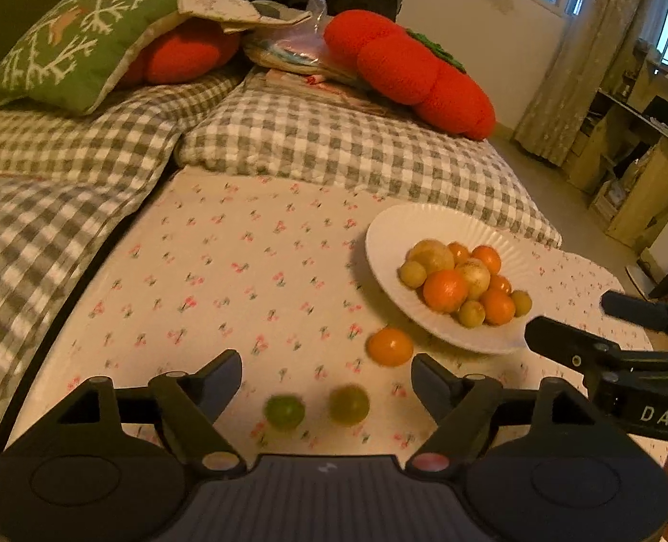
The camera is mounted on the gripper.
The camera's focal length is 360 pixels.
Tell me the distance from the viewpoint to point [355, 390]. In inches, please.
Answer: ~9.8in
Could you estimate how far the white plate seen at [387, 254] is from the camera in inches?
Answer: ~13.9in
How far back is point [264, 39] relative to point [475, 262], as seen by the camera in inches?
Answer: ~8.7in
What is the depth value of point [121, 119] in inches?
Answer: ~14.0in
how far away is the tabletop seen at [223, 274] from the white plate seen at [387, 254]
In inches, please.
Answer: ~6.3in
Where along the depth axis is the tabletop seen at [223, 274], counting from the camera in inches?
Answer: ~12.8in
